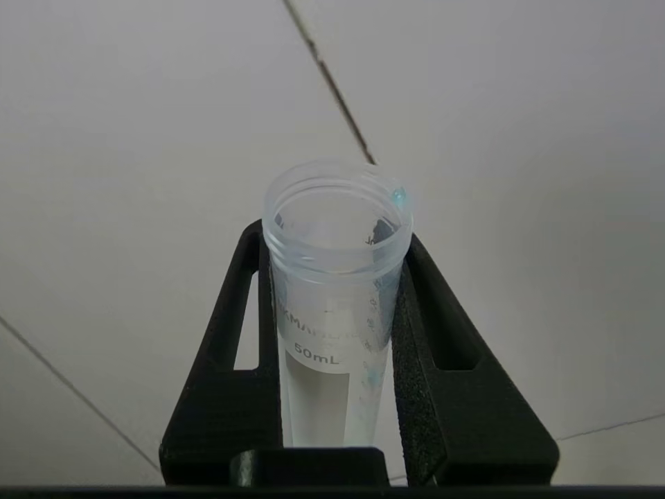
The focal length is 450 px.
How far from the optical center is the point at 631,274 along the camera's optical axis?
0.38m

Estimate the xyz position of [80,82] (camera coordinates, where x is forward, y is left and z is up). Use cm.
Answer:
(30.5, 18.3, 12.1)

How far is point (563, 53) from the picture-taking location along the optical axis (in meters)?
0.29

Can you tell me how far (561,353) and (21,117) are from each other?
49.4 cm

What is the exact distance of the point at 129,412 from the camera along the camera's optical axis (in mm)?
495

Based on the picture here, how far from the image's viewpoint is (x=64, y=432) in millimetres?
532

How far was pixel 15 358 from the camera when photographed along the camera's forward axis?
467 mm

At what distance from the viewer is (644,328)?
0.40 m

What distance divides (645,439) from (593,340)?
0.13 m

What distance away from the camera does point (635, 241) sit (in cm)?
36.0

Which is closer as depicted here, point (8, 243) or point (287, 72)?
point (287, 72)

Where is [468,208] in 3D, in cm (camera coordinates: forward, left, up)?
(34.9, -10.2, 3.1)

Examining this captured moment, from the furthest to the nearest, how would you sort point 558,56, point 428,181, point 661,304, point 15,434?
point 15,434 → point 661,304 → point 428,181 → point 558,56

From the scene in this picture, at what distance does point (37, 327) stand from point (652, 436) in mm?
615

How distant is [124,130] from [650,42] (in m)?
0.35

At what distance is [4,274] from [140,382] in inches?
6.90

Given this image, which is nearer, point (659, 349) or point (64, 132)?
point (64, 132)

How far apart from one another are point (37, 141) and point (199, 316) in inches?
7.92

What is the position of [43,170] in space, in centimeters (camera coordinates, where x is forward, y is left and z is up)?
(34.3, 23.7, 6.4)

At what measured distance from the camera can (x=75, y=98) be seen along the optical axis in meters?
0.31

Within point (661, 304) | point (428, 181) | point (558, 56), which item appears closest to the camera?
point (558, 56)

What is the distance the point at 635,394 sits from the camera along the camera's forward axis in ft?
1.45

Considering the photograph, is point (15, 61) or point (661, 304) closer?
point (15, 61)
